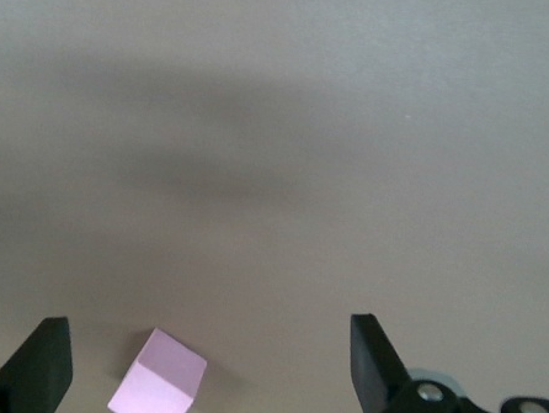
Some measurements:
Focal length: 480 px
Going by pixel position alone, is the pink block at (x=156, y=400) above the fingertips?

No.

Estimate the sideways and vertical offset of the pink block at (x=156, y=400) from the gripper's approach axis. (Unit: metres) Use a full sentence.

To center the pink block at (x=156, y=400) on the tool axis, the gripper moves 0.066 metres left and 0.202 metres down.

